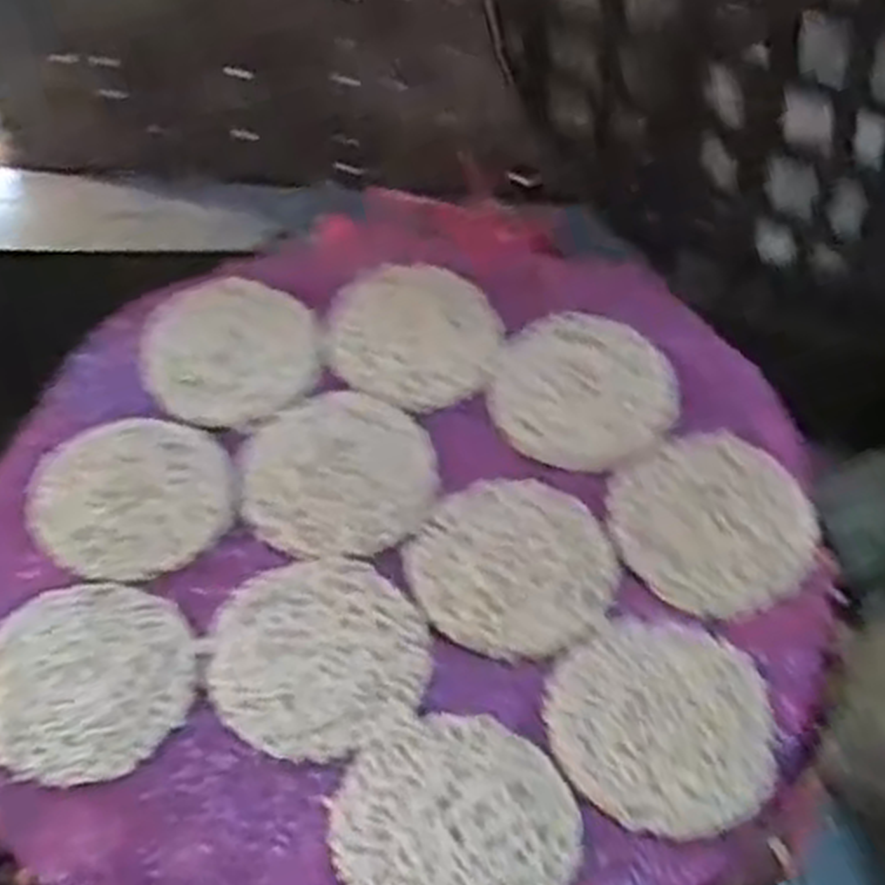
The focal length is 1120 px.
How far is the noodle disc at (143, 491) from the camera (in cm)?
46.9
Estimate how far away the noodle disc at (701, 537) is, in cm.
45.5
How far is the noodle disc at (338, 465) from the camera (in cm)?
47.5
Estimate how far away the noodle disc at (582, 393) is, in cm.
49.9
